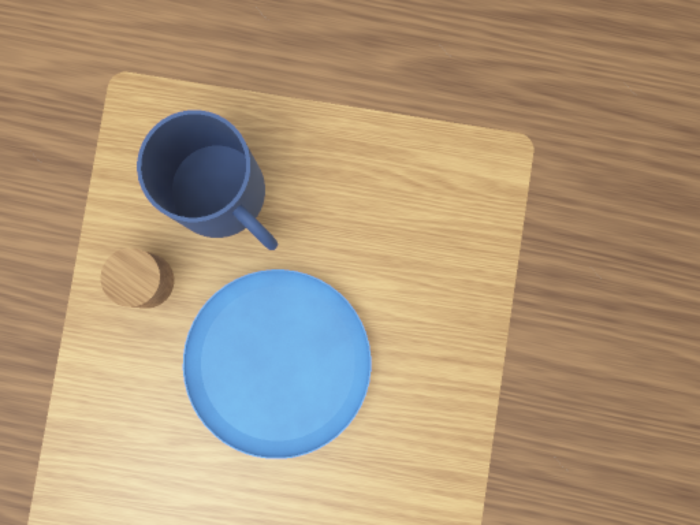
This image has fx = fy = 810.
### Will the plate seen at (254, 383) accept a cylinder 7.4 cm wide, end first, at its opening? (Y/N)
Y

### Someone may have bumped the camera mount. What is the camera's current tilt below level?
approximately 86 deg

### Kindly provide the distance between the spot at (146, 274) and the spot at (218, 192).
approximately 9.9 cm

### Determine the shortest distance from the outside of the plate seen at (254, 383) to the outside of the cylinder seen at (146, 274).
approximately 3.0 cm

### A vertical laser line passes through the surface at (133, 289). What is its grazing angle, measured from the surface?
approximately 90 deg

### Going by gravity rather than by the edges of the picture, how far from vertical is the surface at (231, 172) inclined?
approximately 90 deg

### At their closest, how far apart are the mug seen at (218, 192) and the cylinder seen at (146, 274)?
approximately 3.3 cm

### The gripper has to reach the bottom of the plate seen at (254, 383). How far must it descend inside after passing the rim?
approximately 1.0 cm

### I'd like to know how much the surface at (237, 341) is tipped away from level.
approximately 0 deg

